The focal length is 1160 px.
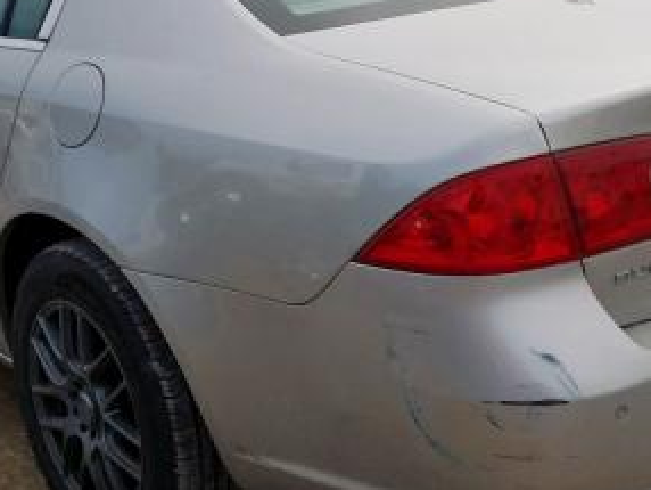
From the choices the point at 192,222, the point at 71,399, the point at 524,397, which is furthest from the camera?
the point at 71,399

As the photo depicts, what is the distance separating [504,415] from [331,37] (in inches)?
31.1

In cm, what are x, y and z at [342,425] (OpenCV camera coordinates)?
(3, 30, 197)

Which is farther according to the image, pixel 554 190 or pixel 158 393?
pixel 158 393

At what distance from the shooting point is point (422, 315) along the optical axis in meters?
1.81

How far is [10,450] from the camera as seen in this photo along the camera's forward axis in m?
3.13

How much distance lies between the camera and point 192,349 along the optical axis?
2.16 meters

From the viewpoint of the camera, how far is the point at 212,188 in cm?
207

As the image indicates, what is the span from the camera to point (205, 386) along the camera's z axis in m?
2.17

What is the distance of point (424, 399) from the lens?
1836 mm

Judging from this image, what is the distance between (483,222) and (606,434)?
38 centimetres

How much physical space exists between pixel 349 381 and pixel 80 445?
937mm

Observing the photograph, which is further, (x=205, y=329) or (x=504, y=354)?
(x=205, y=329)

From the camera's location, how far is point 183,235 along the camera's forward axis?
2123 millimetres

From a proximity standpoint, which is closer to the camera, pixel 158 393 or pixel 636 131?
pixel 636 131

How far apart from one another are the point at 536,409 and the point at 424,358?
19 centimetres

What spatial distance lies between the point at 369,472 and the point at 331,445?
0.08 m

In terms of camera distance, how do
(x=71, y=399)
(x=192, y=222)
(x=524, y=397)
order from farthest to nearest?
1. (x=71, y=399)
2. (x=192, y=222)
3. (x=524, y=397)

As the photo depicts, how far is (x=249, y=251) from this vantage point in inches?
79.1

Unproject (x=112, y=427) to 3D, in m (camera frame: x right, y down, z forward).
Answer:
(-0.46, 0.39, 2.50)

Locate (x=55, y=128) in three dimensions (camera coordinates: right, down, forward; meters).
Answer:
(-0.57, -0.25, 2.43)

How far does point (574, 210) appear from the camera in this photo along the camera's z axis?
1805 mm

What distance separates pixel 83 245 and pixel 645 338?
1.17 meters
